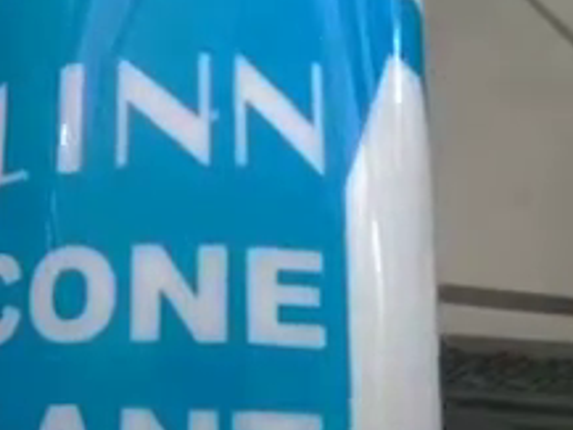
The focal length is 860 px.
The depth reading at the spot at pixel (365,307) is 71 millimetres.
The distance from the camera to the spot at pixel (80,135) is 68 millimetres.
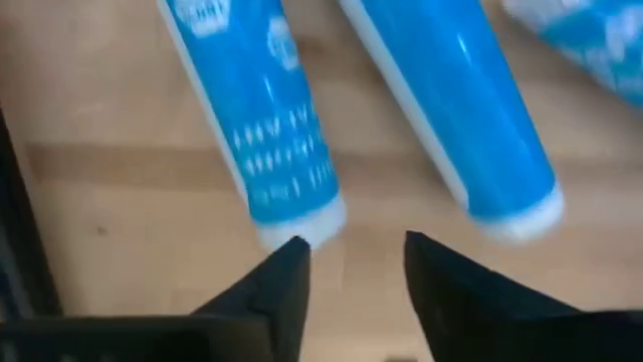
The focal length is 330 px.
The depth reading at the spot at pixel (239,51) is 135 millimetres.
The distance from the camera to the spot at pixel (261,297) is 64 millimetres.
